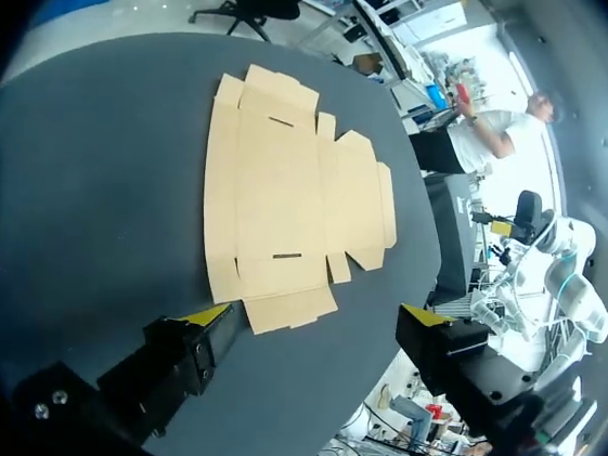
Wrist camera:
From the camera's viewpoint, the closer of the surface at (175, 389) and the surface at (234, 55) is the surface at (175, 389).
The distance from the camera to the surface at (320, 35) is 185 cm.
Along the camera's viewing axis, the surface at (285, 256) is 28 cm out.
